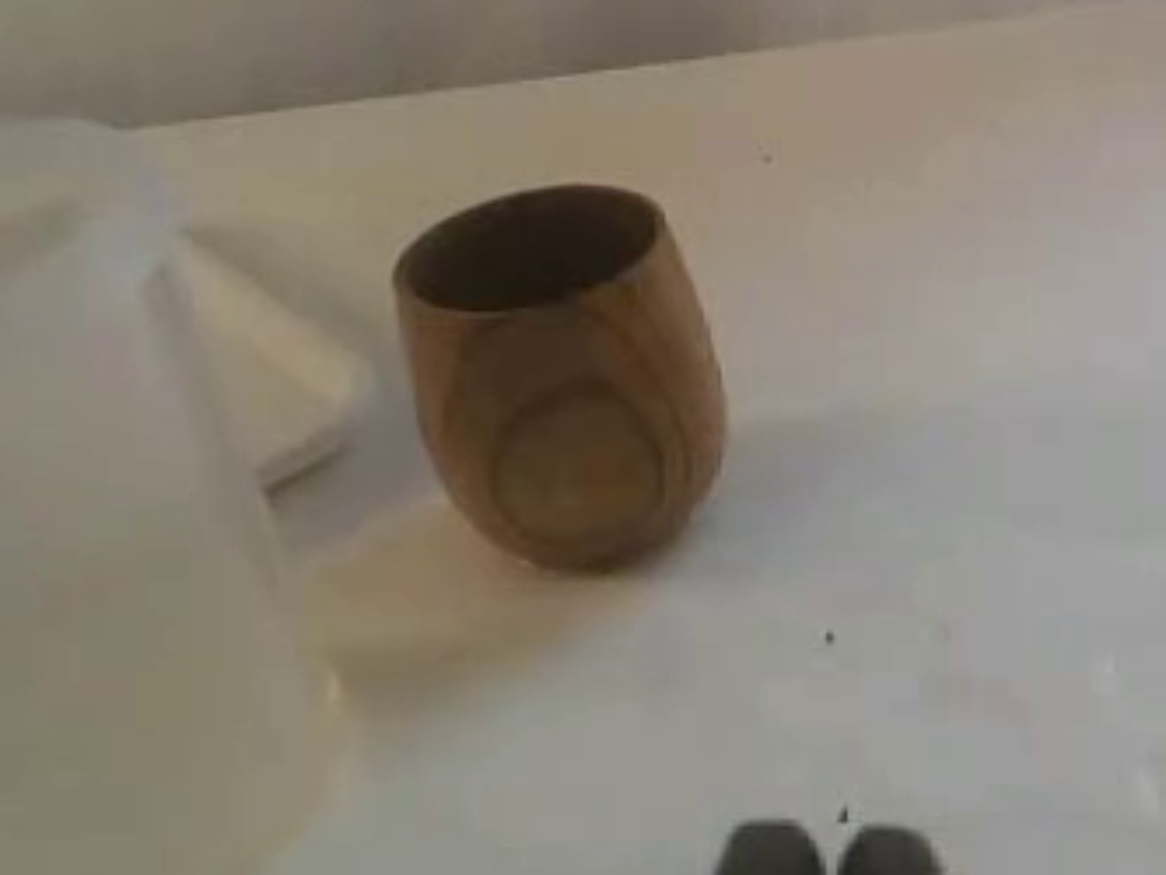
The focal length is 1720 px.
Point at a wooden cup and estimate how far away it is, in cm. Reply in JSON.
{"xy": [547, 309], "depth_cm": 41.2}
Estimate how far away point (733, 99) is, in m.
0.753
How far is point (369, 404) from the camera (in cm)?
56.7
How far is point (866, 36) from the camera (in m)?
0.781
